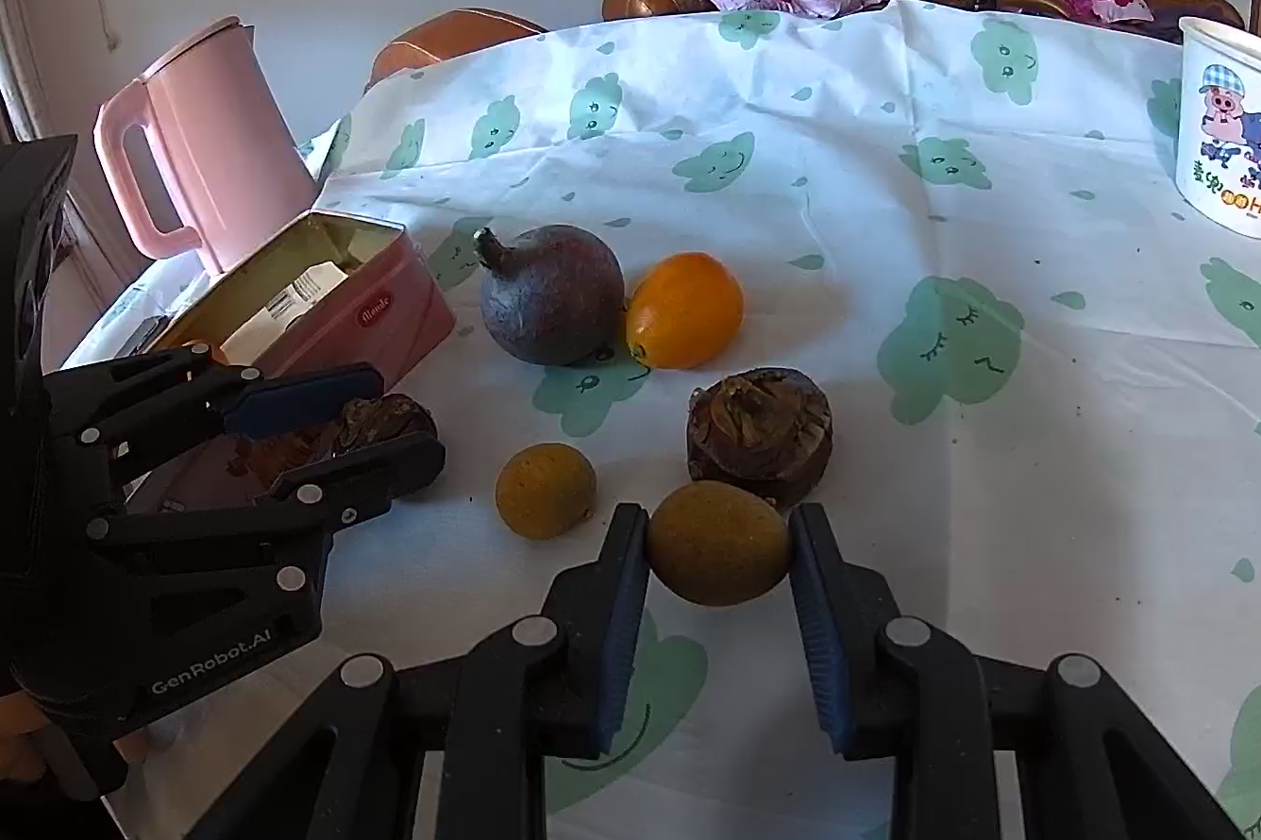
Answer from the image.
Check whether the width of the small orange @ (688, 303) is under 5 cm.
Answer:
yes
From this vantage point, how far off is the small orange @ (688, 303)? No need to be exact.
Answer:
17 cm
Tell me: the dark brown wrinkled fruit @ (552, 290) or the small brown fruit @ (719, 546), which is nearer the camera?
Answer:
the small brown fruit
